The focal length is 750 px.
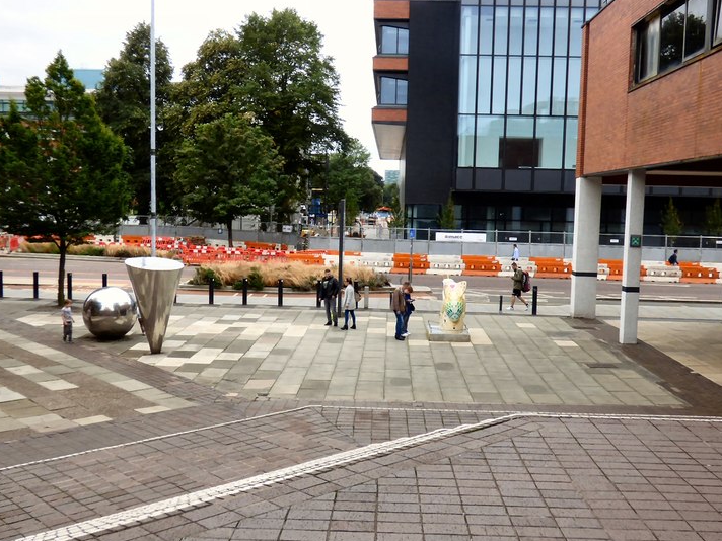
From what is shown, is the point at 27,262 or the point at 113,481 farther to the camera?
the point at 27,262

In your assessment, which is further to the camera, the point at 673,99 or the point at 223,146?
the point at 223,146

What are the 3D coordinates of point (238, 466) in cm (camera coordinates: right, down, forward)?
(-152, 245, 929)

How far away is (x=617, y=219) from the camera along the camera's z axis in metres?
54.4

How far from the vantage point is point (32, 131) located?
22424 mm

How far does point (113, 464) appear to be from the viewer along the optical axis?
9.29 meters

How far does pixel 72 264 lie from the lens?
39.4 meters

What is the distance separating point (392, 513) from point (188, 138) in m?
51.7

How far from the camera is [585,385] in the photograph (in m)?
14.5

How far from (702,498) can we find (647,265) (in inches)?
1431

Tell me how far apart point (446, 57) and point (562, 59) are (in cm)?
774

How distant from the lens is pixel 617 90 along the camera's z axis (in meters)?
20.4

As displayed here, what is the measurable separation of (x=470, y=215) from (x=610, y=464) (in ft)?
146

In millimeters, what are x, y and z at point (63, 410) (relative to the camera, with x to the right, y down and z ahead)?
(-4752, 2243, 11905)

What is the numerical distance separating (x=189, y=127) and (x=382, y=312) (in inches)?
1491

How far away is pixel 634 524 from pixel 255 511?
392cm

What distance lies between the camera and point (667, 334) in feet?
67.7

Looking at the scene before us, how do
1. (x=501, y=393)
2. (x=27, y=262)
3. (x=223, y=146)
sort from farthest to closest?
(x=223, y=146) → (x=27, y=262) → (x=501, y=393)

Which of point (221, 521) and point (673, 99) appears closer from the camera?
point (221, 521)

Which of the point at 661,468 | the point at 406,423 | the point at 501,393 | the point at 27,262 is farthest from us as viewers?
the point at 27,262

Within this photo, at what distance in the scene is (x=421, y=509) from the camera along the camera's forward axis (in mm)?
7951

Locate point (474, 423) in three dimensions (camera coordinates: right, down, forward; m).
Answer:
(1.75, 2.38, 11.57)

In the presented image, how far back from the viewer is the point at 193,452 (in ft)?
32.4
